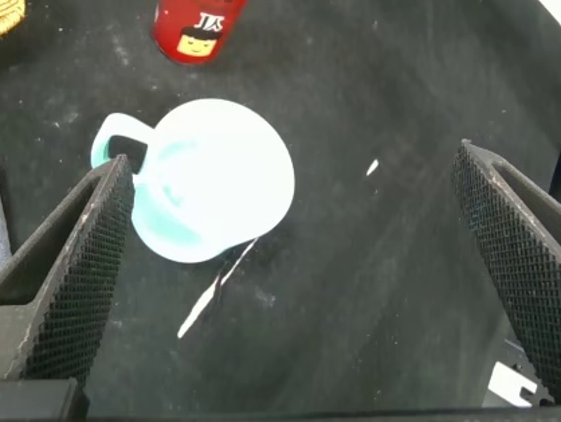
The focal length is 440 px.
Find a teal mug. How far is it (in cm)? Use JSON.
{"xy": [210, 180], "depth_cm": 21.9}
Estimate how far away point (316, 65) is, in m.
0.41
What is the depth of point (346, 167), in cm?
38.5
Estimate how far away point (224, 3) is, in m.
0.29
